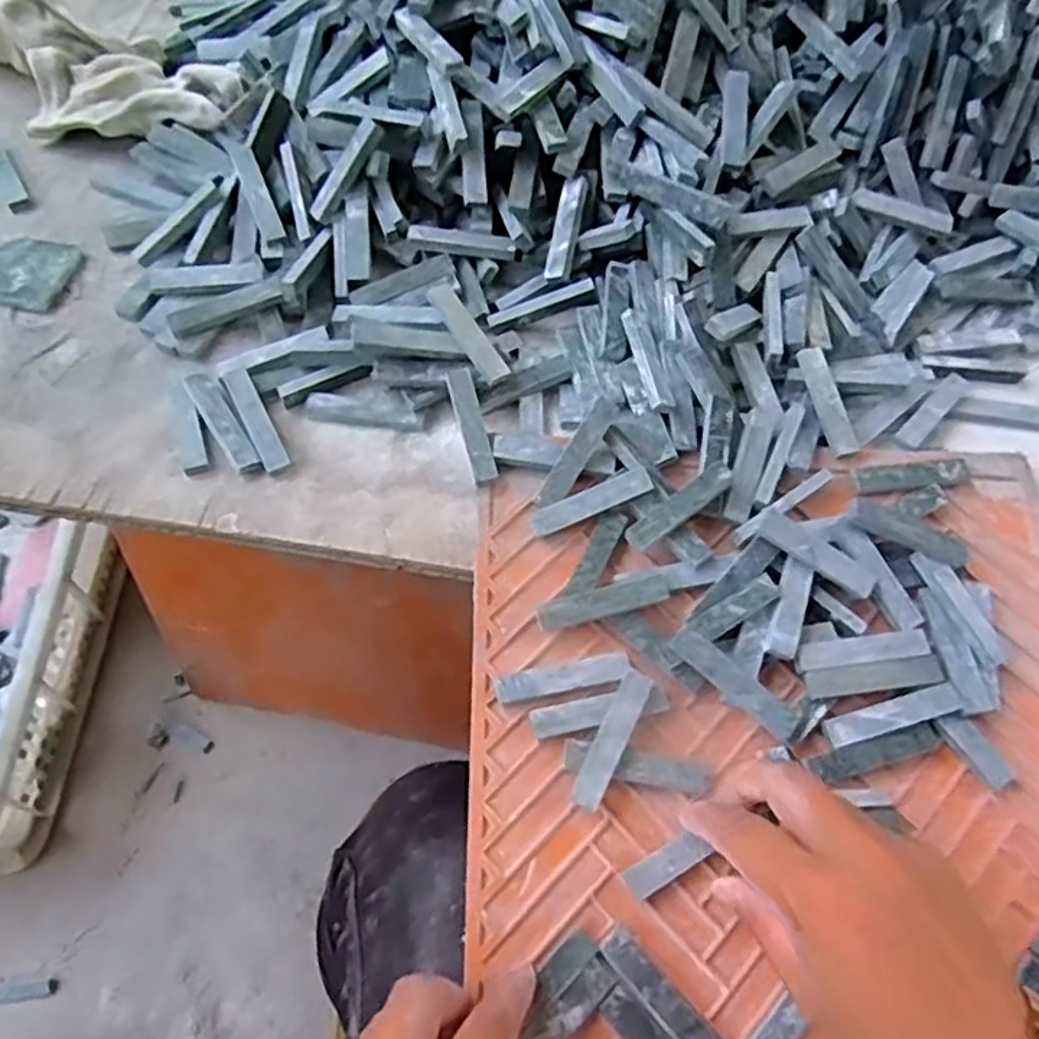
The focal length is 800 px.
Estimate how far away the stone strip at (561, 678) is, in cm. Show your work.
Edges: (493, 692), (630, 665)
Real size ≈ 6.3 cm
Size in the image = sqrt((630 - 493)^2 + (692 - 665)^2) = 140 px
Distance = focal length * real size / size in the image = 800 * 6.3 / 140 = 36.0 cm
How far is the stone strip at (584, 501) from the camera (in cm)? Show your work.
Edges: (532, 529), (649, 475)
Real size ≈ 6.3 cm
Size in the image = sqrt((649 - 532)^2 + (529 - 475)^2) = 129 px
Distance = focal length * real size / size in the image = 800 * 6.3 / 129 = 39.1 cm
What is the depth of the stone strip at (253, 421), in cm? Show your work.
Edges: (232, 371), (281, 472)
Real size ≈ 5.7 cm
Size in the image = sqrt((281 - 232)^2 + (472 - 371)^2) = 112 px
Distance = focal length * real size / size in the image = 800 * 5.7 / 112 = 40.7 cm
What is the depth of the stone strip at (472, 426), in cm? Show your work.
Edges: (455, 367), (488, 484)
Real size ≈ 6.1 cm
Size in the image = sqrt((488 - 455)^2 + (484 - 367)^2) = 122 px
Distance = focal length * real size / size in the image = 800 * 6.1 / 122 = 40.0 cm
